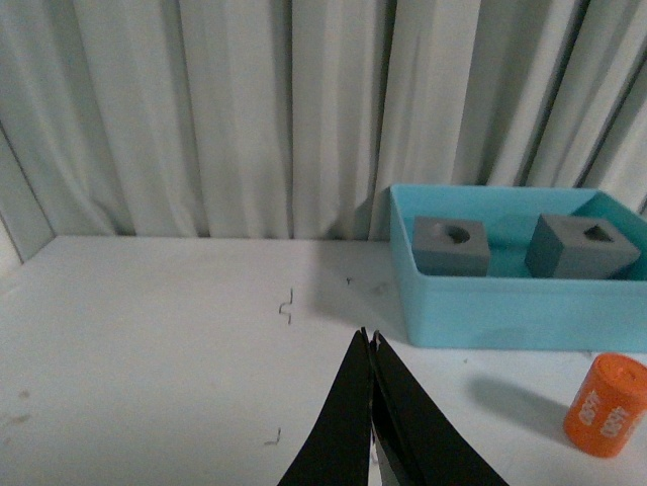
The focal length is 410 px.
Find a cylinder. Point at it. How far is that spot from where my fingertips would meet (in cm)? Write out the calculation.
Where the fingertips would meet: at (358, 334), depth ≈ 10.2 cm
Cylinder: at (606, 405), depth ≈ 32.4 cm
Ahead = object depth - fingertip depth = 32.4 - 10.2 = 22.2 cm
Right of the fingertips ≈ 22.1 cm
Down from the fingertips ≈ 10.5 cm
Total distance = √(ahead² + right² + down²) = √(22.2² + 22.1² + 10.5²) = 33.0 cm
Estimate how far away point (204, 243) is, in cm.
63.7
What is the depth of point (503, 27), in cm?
49.5
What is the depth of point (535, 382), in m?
0.423
